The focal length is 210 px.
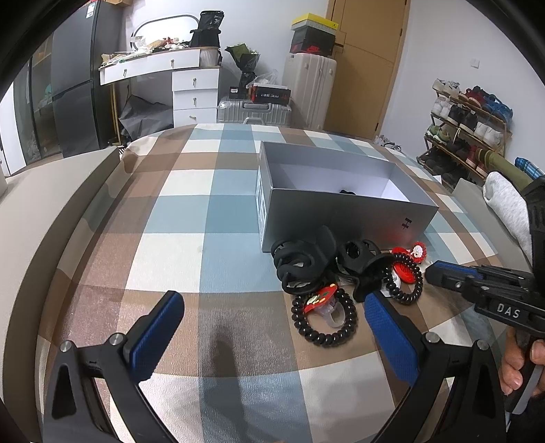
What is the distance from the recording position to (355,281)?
15.7 cm

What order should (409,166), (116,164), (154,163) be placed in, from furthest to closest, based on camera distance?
1. (409,166)
2. (154,163)
3. (116,164)

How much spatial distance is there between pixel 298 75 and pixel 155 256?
1.540m

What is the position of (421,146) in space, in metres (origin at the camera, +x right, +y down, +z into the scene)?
(1.370, -0.715, 1.537)

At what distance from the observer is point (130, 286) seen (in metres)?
0.135

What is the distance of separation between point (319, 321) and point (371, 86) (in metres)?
2.385

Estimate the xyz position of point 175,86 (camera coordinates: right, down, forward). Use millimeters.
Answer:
(-673, -955, 1162)

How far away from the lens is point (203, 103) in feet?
4.313

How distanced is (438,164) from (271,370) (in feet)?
5.774

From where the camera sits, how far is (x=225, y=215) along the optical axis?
0.213 metres

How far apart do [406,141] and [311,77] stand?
3.854ft

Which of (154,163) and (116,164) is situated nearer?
(116,164)

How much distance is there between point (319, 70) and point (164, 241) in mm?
1559

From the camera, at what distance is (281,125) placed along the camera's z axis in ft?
4.231

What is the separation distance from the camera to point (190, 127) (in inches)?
16.33

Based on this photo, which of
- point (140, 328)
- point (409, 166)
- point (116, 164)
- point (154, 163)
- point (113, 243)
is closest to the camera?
point (140, 328)

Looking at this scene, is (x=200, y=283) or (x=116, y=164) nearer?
(x=200, y=283)

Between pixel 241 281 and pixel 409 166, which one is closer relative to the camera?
pixel 241 281

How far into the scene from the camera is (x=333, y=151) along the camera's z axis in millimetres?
221

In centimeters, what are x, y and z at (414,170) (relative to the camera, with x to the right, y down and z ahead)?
(36.1, -13.6, 44.5)

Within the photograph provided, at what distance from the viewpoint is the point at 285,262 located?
0.487ft

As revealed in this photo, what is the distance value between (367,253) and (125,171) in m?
0.319

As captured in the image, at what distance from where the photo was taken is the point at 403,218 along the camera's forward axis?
0.554 ft
